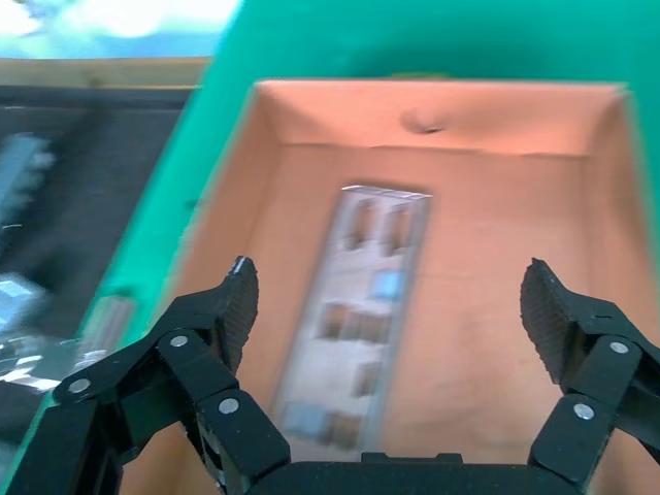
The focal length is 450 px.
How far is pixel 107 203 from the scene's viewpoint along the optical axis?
34.7 cm

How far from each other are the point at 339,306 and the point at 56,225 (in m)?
0.233

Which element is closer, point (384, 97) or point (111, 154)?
point (384, 97)

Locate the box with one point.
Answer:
[447,120]

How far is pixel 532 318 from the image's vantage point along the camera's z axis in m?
0.142

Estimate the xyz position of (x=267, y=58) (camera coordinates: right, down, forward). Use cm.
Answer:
(-4.5, -13.9, 33.5)

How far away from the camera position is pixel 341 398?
0.226 metres

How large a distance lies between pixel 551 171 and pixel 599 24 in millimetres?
109

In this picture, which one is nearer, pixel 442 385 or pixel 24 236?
pixel 442 385

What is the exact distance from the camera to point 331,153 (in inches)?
12.05

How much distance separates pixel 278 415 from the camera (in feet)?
0.745

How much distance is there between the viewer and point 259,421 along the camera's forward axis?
0.278 feet

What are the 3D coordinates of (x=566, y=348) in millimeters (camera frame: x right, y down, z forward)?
(66, 28, 120)

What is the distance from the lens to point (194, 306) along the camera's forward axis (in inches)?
5.09

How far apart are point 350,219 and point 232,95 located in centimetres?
13.1

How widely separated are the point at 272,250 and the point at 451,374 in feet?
0.420

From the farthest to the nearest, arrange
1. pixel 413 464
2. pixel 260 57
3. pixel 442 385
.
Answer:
pixel 260 57, pixel 442 385, pixel 413 464

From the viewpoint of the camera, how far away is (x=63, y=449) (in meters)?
0.082
